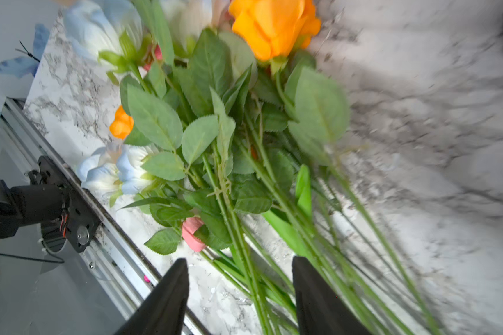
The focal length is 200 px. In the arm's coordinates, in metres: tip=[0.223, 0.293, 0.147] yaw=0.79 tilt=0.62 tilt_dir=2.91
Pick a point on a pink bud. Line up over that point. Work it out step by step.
Pink bud: at (189, 235)
Spot straight below the gripper: (275, 218)
Gap right in the picture ≈ -0.105 m
Gap up in the picture ≈ -0.028 m
Picture right, in the arm's axes = (cos(yaw), sin(yaw)) = (cos(0.79), sin(0.79)) = (0.704, 0.710)
Picture up, in the arm's axes = (-sin(yaw), cos(yaw)) = (-0.710, 0.704)
Move = gap right · picture right + gap up · picture up = -0.105 · (0.704, 0.710) + (-0.028) · (-0.710, 0.704) = (-0.054, -0.094) m
Target = tip + move = (0.223, 0.293) + (-0.054, -0.094) = (0.169, 0.199) m
Distance to move = √((-0.054)² + (-0.094)²) = 0.108 m
Lined up before moving (within 0.02 m)? 0.108 ≥ 0.02, so no
